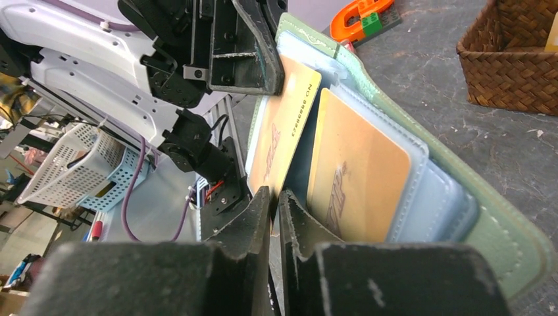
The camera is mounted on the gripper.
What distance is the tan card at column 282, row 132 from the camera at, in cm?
14
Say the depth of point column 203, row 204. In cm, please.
56
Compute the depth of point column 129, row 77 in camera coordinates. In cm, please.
34
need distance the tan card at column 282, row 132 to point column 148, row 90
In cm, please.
27
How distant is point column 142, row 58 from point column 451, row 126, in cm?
37
